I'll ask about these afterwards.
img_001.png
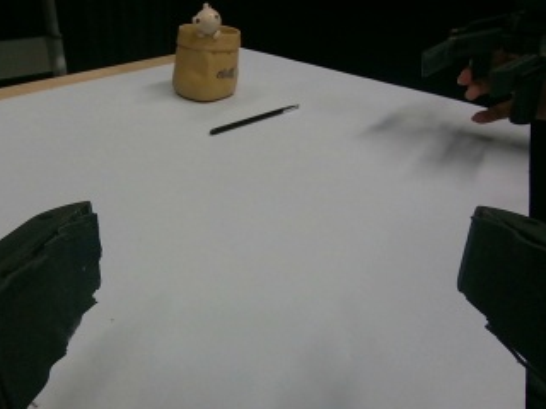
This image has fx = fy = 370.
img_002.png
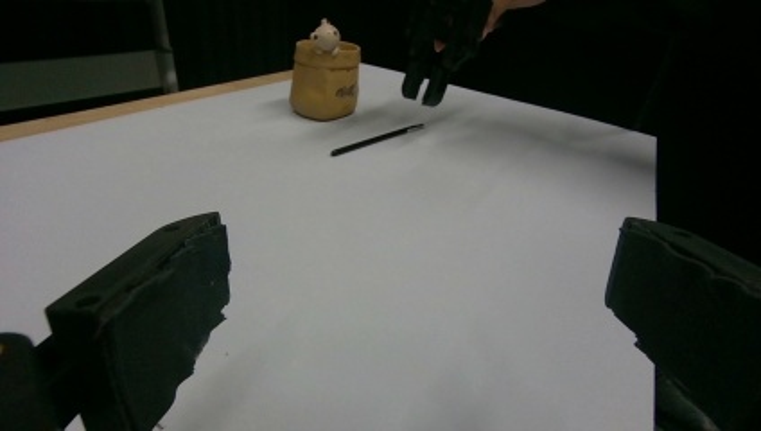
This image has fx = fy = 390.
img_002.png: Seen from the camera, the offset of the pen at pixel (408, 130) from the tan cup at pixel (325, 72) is 9 cm to the right, 6 cm down and 3 cm forward.
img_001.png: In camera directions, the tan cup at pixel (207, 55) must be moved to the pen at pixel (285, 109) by 9 cm to the right, 5 cm down and 4 cm forward.
